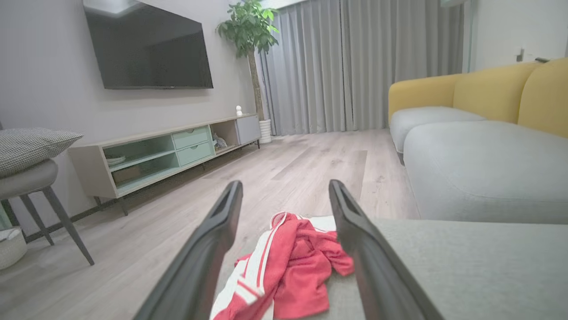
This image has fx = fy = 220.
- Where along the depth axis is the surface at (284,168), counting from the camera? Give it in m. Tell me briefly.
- Roughly 2.07 m from the viewpoint.
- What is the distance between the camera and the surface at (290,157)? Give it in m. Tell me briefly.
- About 2.43 m.
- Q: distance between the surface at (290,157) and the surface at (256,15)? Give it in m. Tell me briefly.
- Looks like 1.96 m.
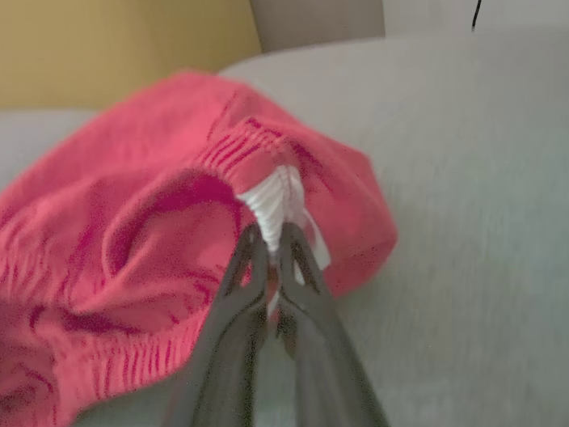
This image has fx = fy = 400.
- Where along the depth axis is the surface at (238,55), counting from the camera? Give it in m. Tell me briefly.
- Roughly 0.75 m from the viewpoint.
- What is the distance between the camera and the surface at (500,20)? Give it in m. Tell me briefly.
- About 0.82 m.
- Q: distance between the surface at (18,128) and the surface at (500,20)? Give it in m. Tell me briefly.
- Looks like 0.94 m.
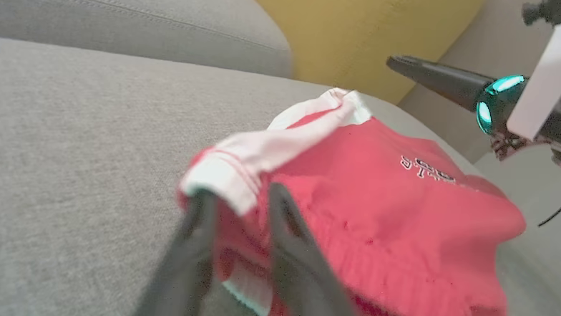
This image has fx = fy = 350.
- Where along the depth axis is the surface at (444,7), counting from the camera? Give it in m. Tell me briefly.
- Roughly 0.68 m from the viewpoint.
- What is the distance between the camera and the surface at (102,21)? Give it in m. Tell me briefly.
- About 0.38 m.
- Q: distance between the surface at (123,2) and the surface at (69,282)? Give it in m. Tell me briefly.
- Looks like 0.39 m.
